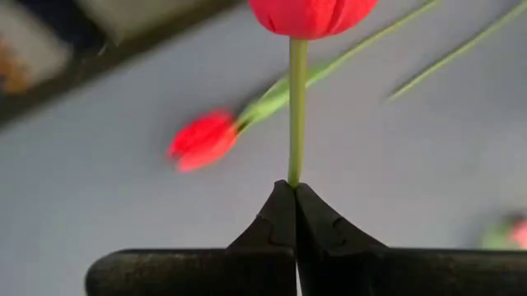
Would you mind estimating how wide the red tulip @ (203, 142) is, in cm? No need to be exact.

Approximately 3 centimeters.

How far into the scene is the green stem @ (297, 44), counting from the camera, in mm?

Approximately 80 millimeters.

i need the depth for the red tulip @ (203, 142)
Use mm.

Approximately 191 millimeters.

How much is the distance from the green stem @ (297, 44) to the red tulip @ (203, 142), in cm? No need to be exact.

Approximately 13 centimeters.

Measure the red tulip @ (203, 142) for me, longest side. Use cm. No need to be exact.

Approximately 5 centimeters.

